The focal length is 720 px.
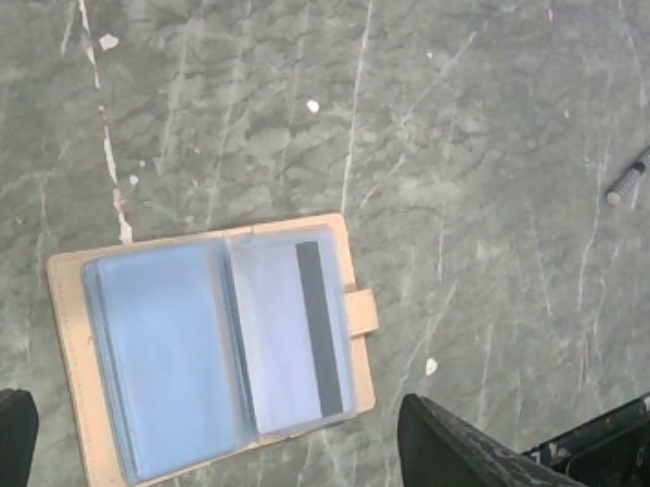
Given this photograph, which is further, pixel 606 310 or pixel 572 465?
pixel 606 310

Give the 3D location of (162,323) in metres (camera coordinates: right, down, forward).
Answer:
(-0.069, 0.034, 0.298)

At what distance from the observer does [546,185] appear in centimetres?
50.2

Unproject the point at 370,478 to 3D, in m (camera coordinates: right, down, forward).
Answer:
(0.025, 0.126, 0.379)

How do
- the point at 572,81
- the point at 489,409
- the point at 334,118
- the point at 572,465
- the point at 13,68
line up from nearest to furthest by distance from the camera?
the point at 13,68, the point at 334,118, the point at 489,409, the point at 572,465, the point at 572,81

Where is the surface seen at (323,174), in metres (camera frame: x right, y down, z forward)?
(-0.002, -0.035, 0.381)

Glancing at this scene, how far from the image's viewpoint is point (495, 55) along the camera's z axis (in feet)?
1.58

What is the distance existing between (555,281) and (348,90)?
20.4 cm

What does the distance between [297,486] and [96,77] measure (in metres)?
0.21

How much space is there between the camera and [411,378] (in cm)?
40.5

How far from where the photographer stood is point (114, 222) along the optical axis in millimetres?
304

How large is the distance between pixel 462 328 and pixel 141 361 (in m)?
0.21

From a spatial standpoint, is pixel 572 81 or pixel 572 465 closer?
pixel 572 465

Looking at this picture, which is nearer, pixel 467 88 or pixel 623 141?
pixel 467 88

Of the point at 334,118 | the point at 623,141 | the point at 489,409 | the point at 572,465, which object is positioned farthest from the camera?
the point at 623,141

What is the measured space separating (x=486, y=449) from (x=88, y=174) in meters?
0.24

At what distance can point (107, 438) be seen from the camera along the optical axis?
28.5 centimetres

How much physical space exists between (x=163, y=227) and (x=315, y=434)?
131mm

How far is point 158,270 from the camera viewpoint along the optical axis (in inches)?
11.89

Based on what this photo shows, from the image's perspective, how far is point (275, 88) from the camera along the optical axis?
368mm

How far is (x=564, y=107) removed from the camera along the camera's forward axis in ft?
1.72

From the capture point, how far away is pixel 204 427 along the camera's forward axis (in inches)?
11.99

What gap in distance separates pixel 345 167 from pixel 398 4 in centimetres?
10.7
